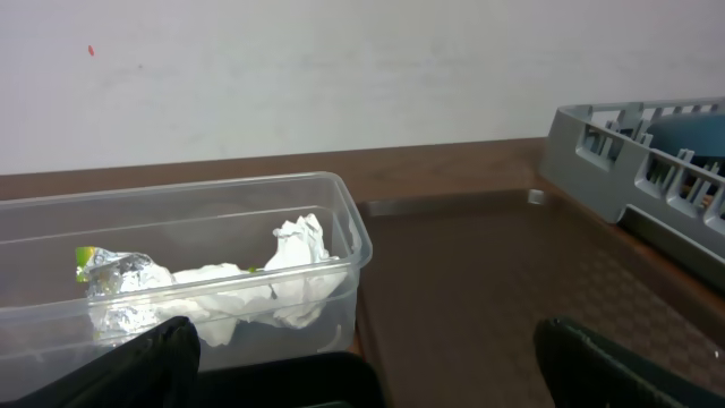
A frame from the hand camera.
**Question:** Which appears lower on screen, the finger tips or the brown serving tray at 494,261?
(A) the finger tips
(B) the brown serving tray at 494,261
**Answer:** A

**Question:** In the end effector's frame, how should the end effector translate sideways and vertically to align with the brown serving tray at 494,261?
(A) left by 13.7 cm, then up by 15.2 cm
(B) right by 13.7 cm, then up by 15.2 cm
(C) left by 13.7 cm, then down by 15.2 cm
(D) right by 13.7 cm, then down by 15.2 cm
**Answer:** D

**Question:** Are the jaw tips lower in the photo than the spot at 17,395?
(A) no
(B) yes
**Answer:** A

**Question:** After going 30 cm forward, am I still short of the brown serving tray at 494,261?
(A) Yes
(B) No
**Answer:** B

